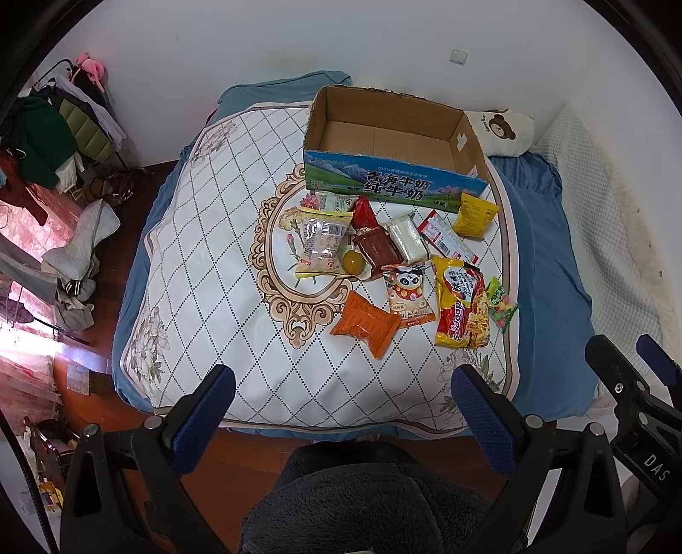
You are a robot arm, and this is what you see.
Could you tell me how far apart the surface at [426, 359] and the surface at [275, 70] really are? I need it in cm. Leave out the unit. -> 144.3
Camera-wise, the surface at [149, 146] or the surface at [426, 359], which is closer? -> surface at [426, 359]
Distance of the surface at [336, 324] from the lens? I need it in cm. Leave out the unit. -> 36.1
Which is closer to where the photo was taken from, the surface at [331, 250] or the surface at [534, 167]? -> surface at [331, 250]
